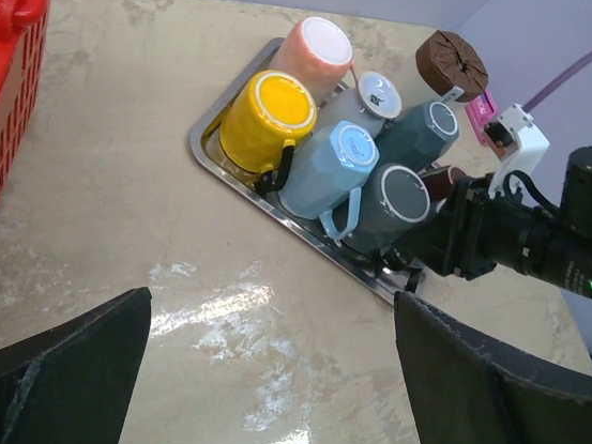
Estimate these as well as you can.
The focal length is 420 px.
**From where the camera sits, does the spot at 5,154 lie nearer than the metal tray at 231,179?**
Yes.

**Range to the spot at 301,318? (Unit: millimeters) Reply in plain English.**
The spot at 301,318 is at a depth of 458 mm.

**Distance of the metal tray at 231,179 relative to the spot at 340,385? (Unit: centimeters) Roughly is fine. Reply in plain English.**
A string stretched from the spot at 340,385 to the metal tray at 231,179 would measure 26 cm.

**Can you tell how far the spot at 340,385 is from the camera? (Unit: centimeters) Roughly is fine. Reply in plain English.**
Measured from the camera, the spot at 340,385 is 45 cm away.

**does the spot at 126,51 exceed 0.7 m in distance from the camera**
No.

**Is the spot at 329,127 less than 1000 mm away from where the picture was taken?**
Yes.

